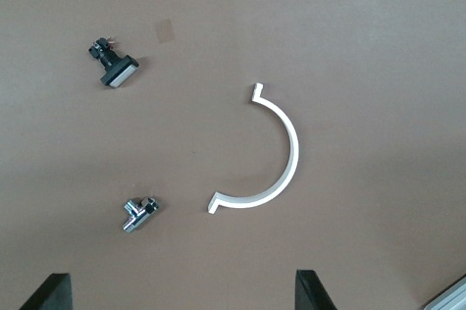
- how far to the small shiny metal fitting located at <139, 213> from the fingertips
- The gap between the jaw tips and the small shiny metal fitting located at <139, 213> is about 390 mm.
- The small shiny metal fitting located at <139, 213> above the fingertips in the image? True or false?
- True.
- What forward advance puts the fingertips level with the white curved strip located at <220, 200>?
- Measured along the approach axis, the fingertips are short of the white curved strip located at <220, 200> by 372 mm.
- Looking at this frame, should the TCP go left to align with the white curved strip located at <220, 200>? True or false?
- false
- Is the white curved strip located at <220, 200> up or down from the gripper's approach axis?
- In the tool frame, the vertical direction toward the white curved strip located at <220, 200> is down.
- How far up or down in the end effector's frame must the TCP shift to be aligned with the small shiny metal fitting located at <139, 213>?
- In the gripper frame, the vertical correction needed to align with the small shiny metal fitting located at <139, 213> is 80 mm down.
